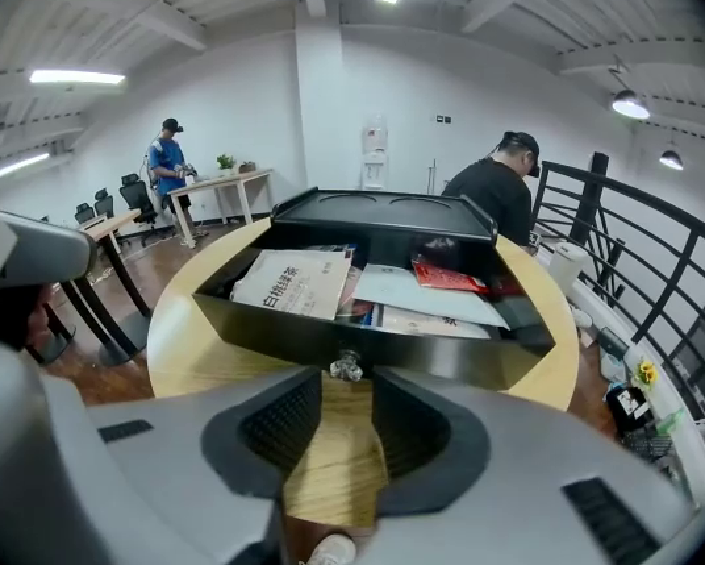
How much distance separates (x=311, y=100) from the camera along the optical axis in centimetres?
180.1

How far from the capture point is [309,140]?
2076mm

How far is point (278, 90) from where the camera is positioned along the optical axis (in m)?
1.795

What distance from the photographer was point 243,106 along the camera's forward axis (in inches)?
73.16

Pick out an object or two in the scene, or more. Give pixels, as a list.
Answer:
- open drawer [445, 349]

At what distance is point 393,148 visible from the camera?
7.469ft

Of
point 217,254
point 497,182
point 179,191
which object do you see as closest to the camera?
point 217,254

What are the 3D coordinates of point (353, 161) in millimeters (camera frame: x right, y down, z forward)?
(23, -1596, 2368)

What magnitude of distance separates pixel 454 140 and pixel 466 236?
302.8 centimetres

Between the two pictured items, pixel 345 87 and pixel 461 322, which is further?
pixel 345 87

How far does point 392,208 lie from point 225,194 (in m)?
3.251

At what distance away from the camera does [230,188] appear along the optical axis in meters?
2.473

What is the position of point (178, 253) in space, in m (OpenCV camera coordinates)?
(-2.177, -0.342, 1.970)

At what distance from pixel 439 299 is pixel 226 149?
10.895 ft

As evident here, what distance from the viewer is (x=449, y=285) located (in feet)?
0.561

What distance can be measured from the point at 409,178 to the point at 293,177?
1612 millimetres

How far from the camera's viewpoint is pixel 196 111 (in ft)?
5.809

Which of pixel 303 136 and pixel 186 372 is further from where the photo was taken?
pixel 303 136
